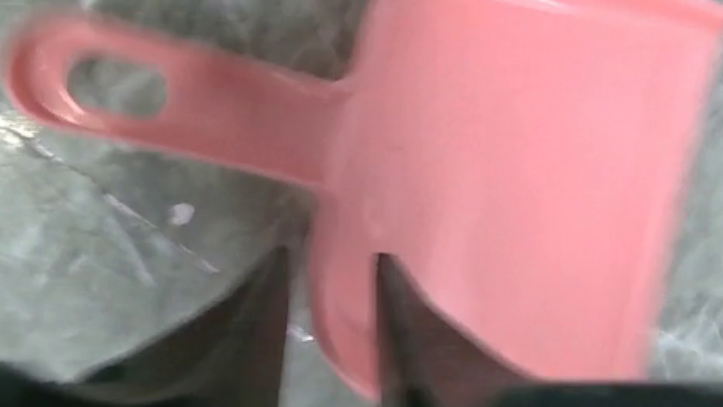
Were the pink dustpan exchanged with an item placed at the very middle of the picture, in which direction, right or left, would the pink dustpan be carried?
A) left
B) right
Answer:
A) left
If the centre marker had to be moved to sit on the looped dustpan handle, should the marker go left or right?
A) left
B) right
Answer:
A) left
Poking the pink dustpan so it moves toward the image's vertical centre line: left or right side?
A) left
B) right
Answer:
B) right
